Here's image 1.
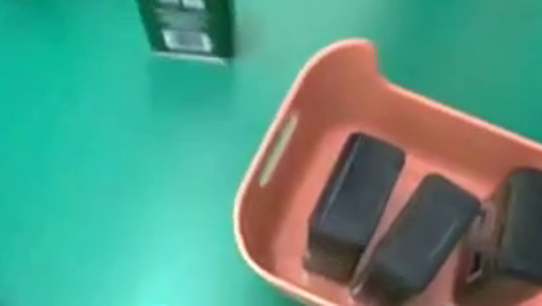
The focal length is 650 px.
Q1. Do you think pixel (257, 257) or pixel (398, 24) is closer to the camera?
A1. pixel (257, 257)

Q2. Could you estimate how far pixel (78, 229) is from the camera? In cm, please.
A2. 40.3

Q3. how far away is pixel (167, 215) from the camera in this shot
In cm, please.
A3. 40.8

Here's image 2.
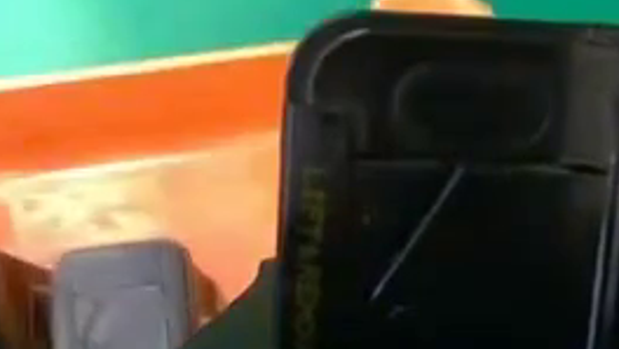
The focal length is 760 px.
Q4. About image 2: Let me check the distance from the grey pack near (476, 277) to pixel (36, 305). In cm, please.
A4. 15.3

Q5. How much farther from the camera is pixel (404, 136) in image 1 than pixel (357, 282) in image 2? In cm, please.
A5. 34.6

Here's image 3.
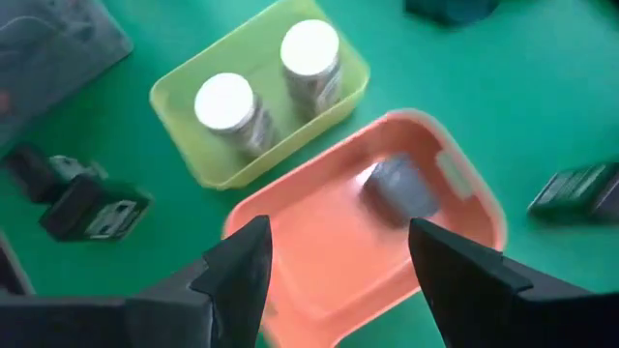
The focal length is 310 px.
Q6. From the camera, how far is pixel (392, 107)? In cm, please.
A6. 35.8

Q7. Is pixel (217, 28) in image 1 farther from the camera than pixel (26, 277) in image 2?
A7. yep

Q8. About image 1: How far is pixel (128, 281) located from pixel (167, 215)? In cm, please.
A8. 4.9

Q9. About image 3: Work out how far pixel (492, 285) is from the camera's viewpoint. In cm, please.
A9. 6.5

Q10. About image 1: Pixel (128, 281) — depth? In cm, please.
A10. 38.9

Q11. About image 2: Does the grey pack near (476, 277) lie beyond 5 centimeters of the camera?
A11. yep

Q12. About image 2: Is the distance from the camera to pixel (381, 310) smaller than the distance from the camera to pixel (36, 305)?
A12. yep

